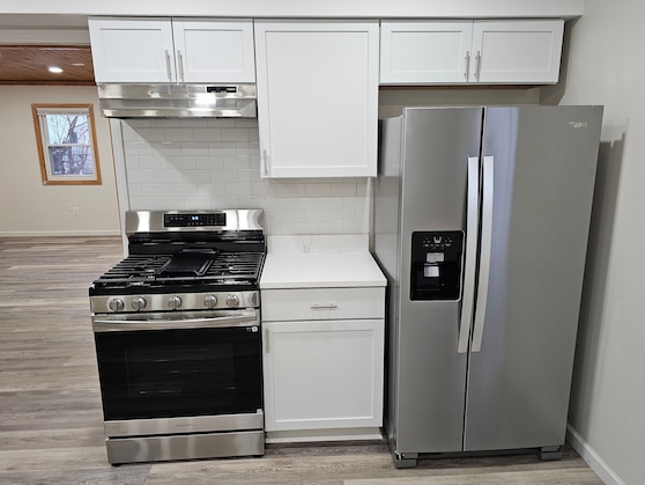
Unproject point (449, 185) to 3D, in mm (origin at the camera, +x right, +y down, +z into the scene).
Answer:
(532, -237, 1965)

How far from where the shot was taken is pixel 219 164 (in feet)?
8.98

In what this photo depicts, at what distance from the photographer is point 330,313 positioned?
2246 millimetres

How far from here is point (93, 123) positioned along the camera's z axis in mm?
7344

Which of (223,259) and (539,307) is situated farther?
(223,259)

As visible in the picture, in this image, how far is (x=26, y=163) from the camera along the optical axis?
24.5 feet

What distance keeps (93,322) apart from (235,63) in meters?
1.38

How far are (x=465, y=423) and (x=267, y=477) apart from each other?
97cm

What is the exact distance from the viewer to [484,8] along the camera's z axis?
224cm

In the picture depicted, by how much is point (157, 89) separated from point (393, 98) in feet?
4.15

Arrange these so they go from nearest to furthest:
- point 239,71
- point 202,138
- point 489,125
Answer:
point 489,125 → point 239,71 → point 202,138

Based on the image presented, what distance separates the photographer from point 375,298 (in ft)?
7.38

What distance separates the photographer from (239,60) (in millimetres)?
2287

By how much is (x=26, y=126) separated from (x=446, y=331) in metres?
7.65

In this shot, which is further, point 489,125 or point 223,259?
point 223,259

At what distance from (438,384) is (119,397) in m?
1.50

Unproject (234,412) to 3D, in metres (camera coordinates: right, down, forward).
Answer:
(-0.43, 0.83, 2.28)

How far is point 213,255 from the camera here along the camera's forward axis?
2636 mm

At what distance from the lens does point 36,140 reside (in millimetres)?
7409

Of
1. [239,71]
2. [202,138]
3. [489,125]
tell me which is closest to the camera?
[489,125]

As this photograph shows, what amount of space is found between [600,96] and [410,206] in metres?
1.05

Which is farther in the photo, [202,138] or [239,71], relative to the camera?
[202,138]

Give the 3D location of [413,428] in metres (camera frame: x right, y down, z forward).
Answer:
(0.43, 0.88, 2.20)
